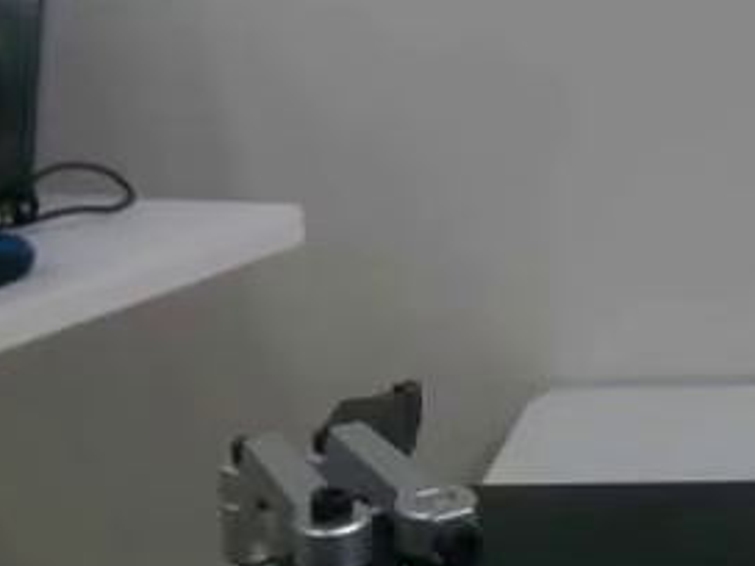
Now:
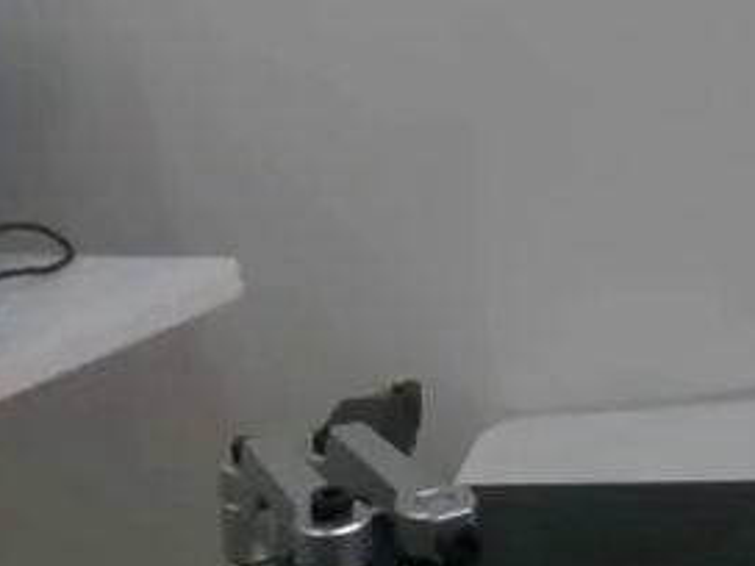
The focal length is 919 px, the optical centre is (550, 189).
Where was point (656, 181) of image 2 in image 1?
[725, 151]
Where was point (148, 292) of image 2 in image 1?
[209, 233]
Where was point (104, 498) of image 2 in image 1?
[151, 444]
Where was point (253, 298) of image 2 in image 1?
[312, 247]
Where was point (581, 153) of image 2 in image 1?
[649, 119]
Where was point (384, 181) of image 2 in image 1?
[445, 139]
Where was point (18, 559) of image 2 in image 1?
[65, 499]
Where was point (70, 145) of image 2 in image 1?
[133, 90]
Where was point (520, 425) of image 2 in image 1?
[572, 395]
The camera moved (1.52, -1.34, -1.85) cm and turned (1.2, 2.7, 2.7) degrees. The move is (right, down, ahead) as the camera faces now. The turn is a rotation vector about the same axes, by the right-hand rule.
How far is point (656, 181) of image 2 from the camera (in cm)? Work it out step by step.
In image 1: (725, 151)
Lens distortion: small
Corrected for the turn = (725, 151) rotated by (-1.2, -2.7, -2.7) degrees = (679, 163)
Disparity in x = 679 − 656 = 23 px
Pixels from centre = 679 − 550 = 129 px
Depth = (focal length × move right − pixels from centre × move ahead) ÷ disparity = (919 × 1.52 − 129 × (-1.85)) ÷ 23 = (1396.88 − (-238.65)) ÷ 23 = 1635.53 ÷ 23 = 71.1 cm
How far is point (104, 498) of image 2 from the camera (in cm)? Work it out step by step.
In image 1: (151, 444)
Lens distortion: small
Corrected for the turn = (151, 444) rotated by (-1.2, -2.7, -2.7) degrees = (109, 491)
Disparity in y = 491 − 498 = -7 px, too small to triangulate
Depth ≈ 86.3 cm
